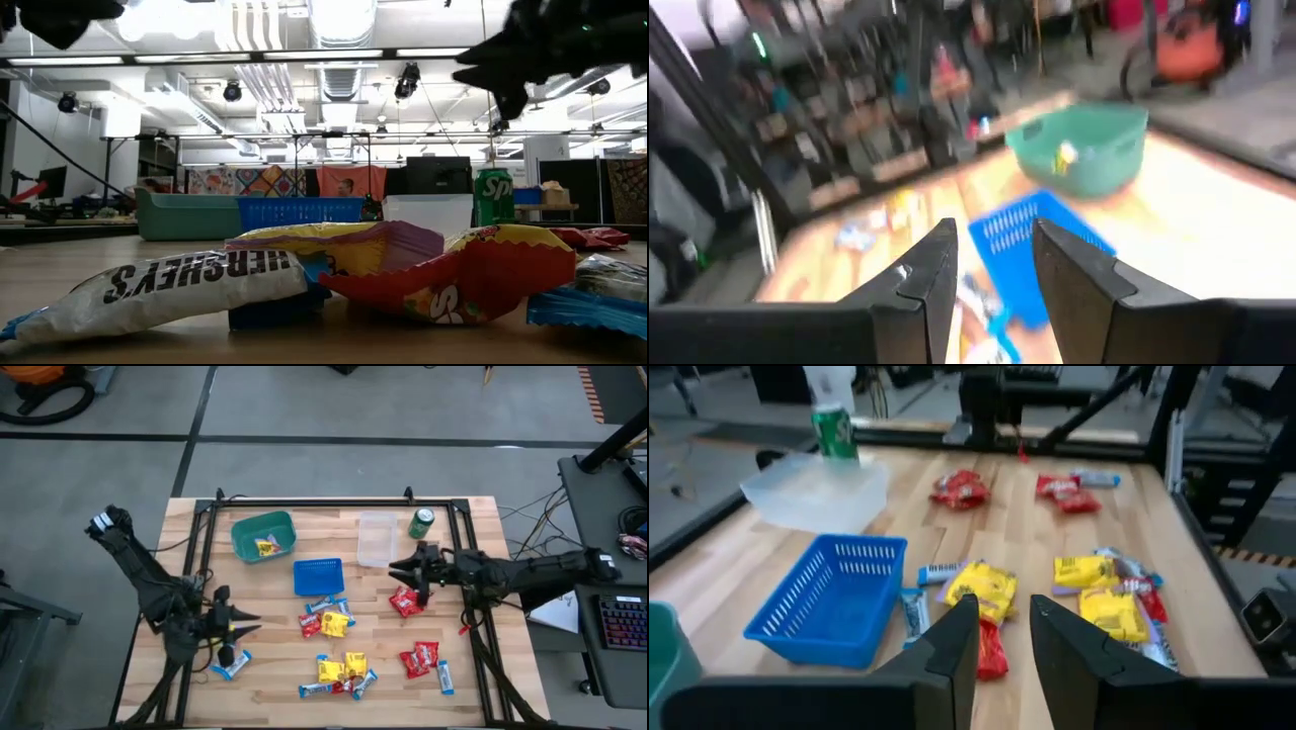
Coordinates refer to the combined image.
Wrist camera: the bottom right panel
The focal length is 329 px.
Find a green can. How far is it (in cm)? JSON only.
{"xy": [835, 432], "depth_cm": 58.1}
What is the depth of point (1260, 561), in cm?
169.4
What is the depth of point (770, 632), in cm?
30.9
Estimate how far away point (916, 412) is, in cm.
355.1
